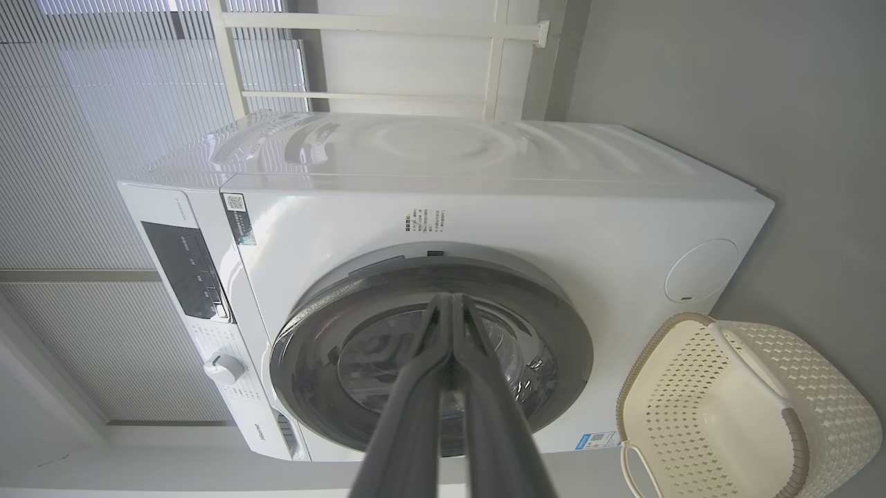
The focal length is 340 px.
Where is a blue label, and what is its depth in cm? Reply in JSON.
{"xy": [599, 439], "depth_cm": 71.7}
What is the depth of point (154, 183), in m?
0.369
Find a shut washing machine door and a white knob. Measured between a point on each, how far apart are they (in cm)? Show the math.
Shut washing machine door: pixel (324, 360), depth ~ 51.5 cm
White knob: pixel (222, 369), depth ~ 52.2 cm
Gap in the image plane ~ 16.5 cm
Depth gap = 52.2 - 51.5 = 0.7 cm
Total distance = sqrt(gap in the image plane**2 + depth gap**2) = sqrt(16.5**2 + 0.7**2) = 16.5 cm
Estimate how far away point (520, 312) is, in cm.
45.3
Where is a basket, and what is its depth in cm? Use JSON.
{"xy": [816, 408], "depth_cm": 31.4}
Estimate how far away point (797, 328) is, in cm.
41.7
